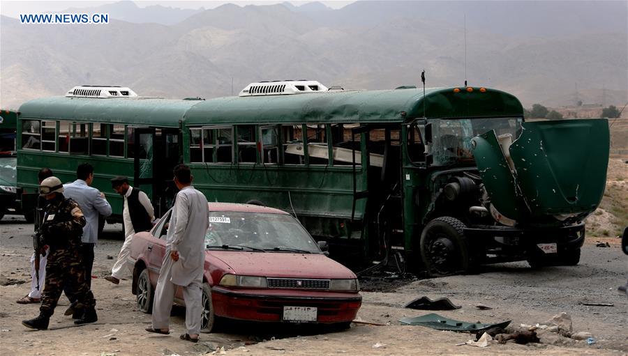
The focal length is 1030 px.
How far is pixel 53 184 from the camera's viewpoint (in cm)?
1055

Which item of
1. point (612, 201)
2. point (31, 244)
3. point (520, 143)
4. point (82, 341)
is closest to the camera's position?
point (82, 341)

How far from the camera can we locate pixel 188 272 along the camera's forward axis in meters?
9.66

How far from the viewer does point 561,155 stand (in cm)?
1480

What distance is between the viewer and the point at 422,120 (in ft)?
51.1

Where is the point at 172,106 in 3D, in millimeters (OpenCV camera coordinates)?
(-3086, -1562, 22328)

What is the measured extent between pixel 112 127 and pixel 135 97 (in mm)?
2069

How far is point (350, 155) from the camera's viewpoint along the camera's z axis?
1700 centimetres

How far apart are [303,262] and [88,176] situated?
9.10ft

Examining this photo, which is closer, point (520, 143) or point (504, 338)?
point (504, 338)

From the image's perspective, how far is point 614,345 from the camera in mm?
9664

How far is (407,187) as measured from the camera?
15758 mm

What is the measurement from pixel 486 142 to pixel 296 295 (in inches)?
221

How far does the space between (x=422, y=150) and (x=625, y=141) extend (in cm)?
5423

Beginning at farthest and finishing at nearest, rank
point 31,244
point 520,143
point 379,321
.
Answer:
point 31,244 > point 520,143 > point 379,321

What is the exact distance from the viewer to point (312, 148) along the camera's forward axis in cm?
1775

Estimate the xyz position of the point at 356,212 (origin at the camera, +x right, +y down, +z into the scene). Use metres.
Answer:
(0.68, 0.56, 16.56)

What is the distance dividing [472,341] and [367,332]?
123cm

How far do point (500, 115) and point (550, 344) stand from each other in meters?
7.52

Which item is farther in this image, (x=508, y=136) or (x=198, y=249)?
(x=508, y=136)

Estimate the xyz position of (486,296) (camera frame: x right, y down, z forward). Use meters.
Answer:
(2.26, 1.56, 13.49)

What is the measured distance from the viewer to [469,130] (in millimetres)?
16281

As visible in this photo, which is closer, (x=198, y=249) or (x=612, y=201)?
(x=198, y=249)
